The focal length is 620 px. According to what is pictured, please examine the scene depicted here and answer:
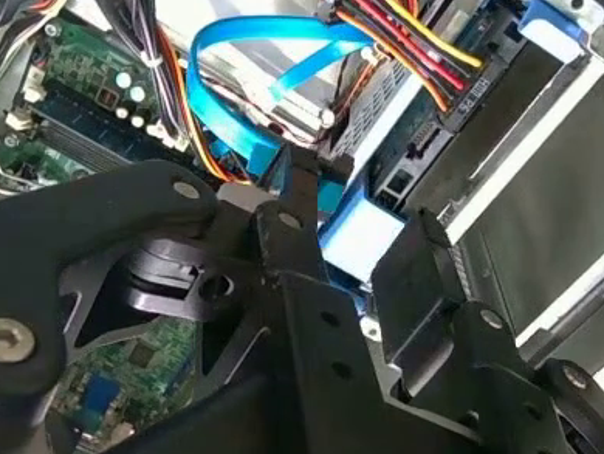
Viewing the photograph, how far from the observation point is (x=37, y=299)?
0.239 ft

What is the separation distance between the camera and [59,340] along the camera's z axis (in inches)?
2.74

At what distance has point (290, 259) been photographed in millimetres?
106

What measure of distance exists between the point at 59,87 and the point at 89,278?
0.275m

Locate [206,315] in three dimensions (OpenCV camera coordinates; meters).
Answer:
(-0.016, 0.015, 0.106)

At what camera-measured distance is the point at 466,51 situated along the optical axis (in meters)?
0.178

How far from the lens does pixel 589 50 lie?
0.169 metres

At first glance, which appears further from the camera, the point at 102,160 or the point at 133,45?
the point at 102,160

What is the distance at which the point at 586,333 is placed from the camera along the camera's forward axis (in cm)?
19.3

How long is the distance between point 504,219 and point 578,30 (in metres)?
0.156

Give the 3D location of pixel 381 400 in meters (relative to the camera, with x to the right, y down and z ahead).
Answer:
(0.010, 0.022, 0.079)

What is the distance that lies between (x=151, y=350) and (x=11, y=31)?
0.707ft

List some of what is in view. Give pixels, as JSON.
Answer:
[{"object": "flat blue data cable", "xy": [268, 28]}]

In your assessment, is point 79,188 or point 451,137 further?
point 451,137

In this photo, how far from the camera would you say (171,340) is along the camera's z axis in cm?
41.5

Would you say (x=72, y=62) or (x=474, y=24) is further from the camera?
(x=72, y=62)

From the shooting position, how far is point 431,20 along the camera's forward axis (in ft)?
0.700

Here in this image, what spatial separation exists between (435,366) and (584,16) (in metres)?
0.106
